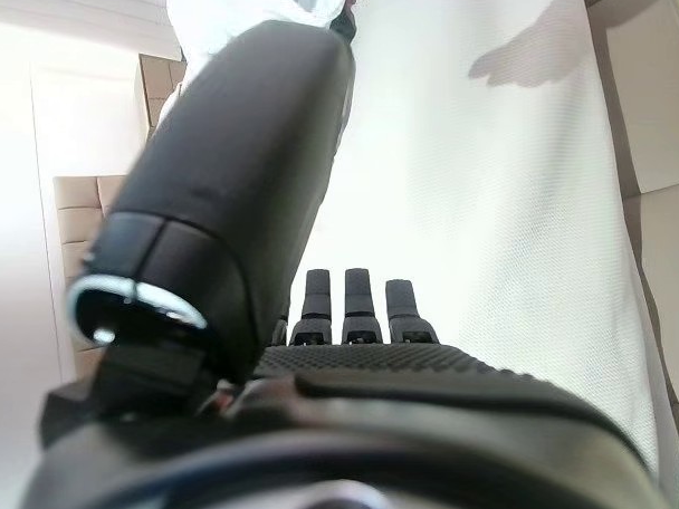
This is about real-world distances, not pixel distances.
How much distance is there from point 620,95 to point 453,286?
0.291m

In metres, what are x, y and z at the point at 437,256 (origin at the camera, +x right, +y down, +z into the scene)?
(0.113, 0.001, 0.409)

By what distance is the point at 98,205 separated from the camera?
5.949 feet

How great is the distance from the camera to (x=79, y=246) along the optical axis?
172.1cm

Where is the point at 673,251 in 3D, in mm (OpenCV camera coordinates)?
(366, -3, 405)

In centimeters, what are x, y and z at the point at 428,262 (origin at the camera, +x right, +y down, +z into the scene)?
(10.4, 0.9, 41.4)

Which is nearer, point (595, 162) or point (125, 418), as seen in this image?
point (125, 418)

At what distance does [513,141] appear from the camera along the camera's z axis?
38.5 cm

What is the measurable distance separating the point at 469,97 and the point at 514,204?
131 millimetres

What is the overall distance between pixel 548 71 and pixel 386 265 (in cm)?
27.4

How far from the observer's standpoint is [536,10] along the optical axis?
1.326 ft

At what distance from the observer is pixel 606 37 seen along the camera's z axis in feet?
1.389

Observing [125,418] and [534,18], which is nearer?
[125,418]

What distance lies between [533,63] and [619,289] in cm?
25.9

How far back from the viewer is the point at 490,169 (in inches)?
15.27

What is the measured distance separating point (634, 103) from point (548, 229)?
0.186 m

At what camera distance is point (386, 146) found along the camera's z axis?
17.15 inches

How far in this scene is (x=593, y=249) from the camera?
1.244 feet

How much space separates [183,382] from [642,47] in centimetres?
56.1

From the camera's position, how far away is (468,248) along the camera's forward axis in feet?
1.291

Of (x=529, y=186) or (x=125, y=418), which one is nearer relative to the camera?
(x=125, y=418)
